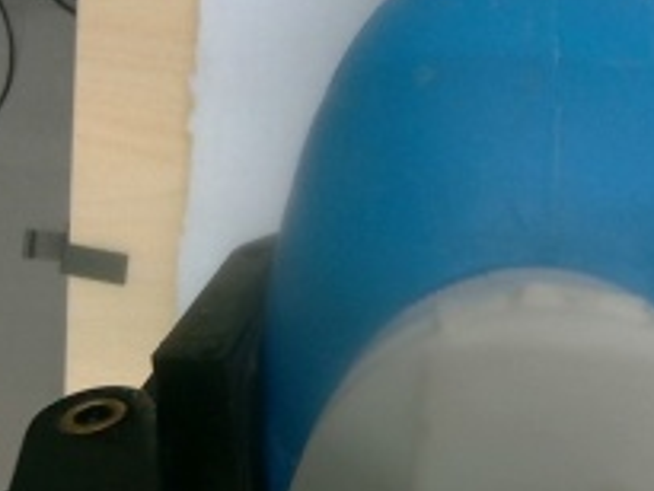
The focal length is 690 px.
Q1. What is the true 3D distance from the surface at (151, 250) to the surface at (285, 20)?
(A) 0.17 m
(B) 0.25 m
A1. (A) 0.17 m

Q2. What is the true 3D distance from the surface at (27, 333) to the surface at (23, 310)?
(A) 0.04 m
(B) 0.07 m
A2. (A) 0.04 m

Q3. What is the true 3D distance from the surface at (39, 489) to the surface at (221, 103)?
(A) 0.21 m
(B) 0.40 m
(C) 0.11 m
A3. (B) 0.40 m

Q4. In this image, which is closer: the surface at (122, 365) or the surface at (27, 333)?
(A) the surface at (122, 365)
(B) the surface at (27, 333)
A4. (A) the surface at (122, 365)

